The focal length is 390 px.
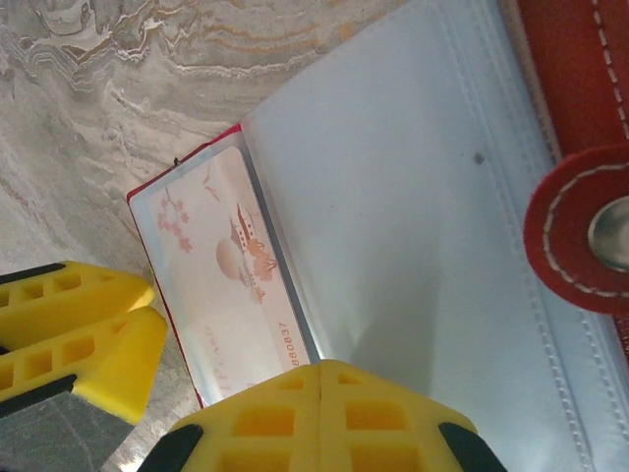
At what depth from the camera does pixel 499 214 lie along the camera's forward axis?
70 millimetres

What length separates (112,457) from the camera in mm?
274

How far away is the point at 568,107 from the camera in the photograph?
0.204ft

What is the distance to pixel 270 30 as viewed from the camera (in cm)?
10.0

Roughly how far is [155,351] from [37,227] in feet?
0.532

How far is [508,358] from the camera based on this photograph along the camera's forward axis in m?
0.075

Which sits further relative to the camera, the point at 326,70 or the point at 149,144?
the point at 149,144

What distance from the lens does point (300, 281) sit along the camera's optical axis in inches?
4.00

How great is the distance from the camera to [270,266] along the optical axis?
0.103 meters

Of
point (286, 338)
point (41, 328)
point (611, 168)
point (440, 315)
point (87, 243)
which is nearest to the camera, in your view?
point (611, 168)

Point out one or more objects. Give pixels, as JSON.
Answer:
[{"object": "clear pocket leaf", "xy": [413, 197]}]

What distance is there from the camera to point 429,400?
0.233 ft

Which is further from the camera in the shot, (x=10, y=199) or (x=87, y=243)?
(x=10, y=199)

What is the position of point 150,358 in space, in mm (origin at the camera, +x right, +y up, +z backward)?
(-64, -47, -148)

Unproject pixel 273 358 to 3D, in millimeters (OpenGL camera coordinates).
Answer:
(-12, -35, -110)

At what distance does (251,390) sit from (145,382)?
8.9 centimetres

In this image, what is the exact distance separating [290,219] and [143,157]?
0.086 m
